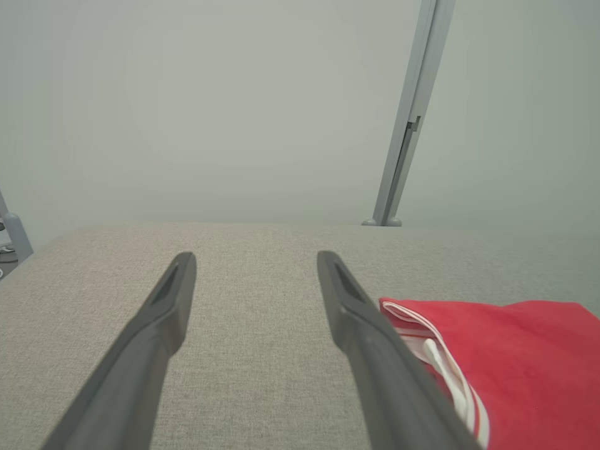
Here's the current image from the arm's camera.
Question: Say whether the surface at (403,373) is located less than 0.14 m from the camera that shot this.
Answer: yes

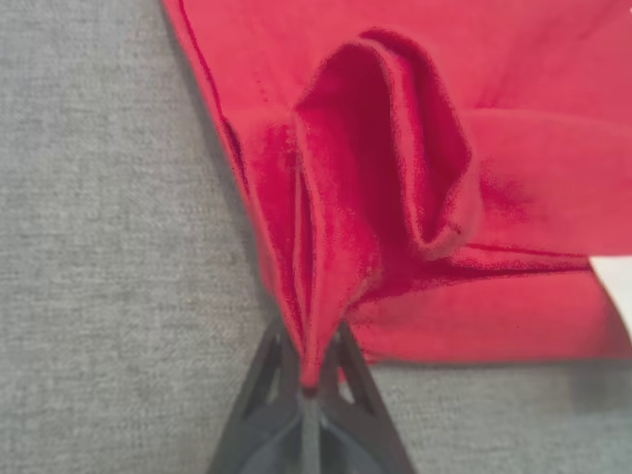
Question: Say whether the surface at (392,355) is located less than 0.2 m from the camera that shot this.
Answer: yes

